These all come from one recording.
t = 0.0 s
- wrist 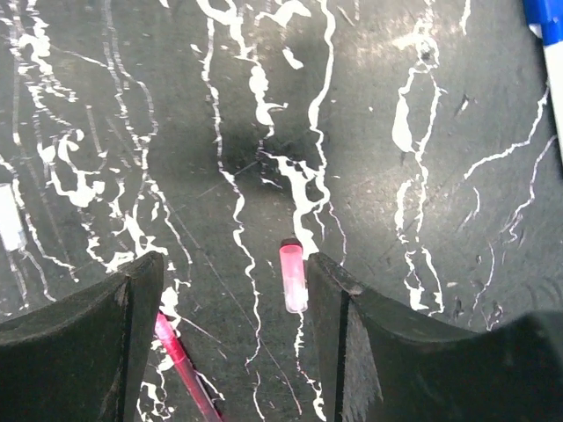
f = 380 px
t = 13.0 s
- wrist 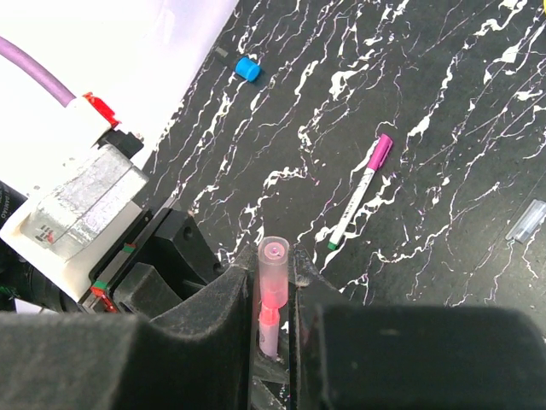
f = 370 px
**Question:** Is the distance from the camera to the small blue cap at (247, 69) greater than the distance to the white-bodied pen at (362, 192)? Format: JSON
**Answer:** {"answer": true}

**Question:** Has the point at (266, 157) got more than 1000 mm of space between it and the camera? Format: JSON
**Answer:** {"answer": false}

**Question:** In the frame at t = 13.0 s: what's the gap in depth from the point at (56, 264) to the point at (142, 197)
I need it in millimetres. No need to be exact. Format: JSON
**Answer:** {"answer_mm": 460}

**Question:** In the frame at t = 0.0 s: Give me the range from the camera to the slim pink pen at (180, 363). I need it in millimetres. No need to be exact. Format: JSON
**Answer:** {"answer_mm": 247}

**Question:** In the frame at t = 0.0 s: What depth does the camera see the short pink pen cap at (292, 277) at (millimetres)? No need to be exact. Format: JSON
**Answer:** {"answer_mm": 228}

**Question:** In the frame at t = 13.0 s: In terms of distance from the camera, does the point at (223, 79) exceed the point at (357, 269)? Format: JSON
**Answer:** {"answer": true}

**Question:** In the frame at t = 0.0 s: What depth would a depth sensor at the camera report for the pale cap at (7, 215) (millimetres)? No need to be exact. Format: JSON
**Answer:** {"answer_mm": 221}

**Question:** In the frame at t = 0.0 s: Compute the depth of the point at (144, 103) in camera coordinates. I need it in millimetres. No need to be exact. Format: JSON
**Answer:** {"answer_mm": 196}

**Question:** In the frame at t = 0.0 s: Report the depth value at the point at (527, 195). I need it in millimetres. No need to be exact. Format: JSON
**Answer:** {"answer_mm": 203}

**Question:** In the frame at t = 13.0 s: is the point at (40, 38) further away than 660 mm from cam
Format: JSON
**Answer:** {"answer": false}

